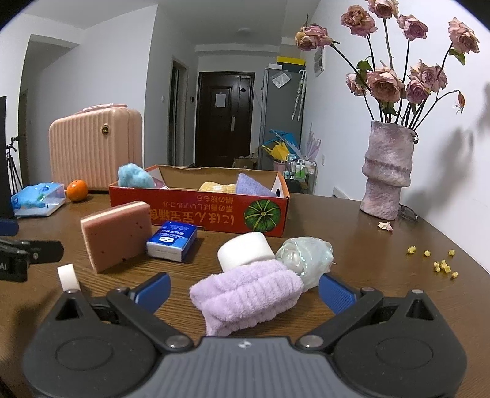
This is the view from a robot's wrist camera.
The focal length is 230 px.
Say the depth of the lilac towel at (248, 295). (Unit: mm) The camera is 187 mm from the lilac towel at (248, 295).
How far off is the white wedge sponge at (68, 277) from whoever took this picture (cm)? That's 18.6 cm.
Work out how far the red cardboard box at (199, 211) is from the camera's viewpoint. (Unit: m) About 0.370 m.
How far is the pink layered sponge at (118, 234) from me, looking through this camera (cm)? Around 26.3 cm.
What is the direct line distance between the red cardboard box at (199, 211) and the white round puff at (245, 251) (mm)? About 164 mm apart.
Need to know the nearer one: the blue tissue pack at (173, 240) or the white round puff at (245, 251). The white round puff sits closer.
